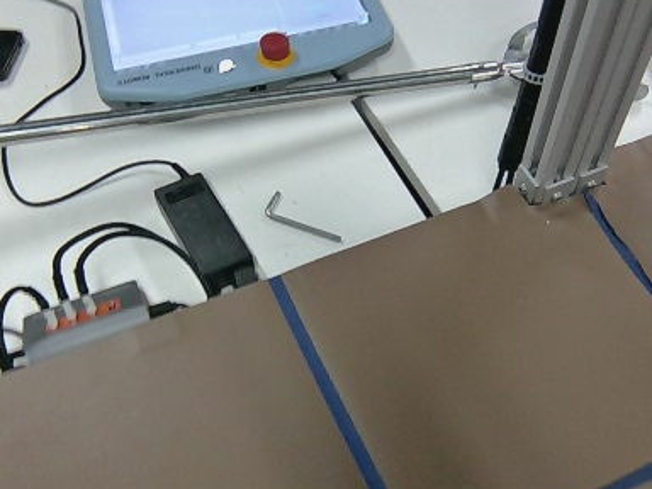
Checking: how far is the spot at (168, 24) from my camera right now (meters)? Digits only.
0.862
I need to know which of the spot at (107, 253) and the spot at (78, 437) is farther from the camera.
spot at (107, 253)
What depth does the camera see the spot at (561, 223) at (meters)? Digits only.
0.620
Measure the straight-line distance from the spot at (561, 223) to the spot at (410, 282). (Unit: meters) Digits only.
0.136
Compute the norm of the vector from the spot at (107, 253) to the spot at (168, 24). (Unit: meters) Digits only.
0.294
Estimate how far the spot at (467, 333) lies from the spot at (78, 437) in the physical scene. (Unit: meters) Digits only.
0.272
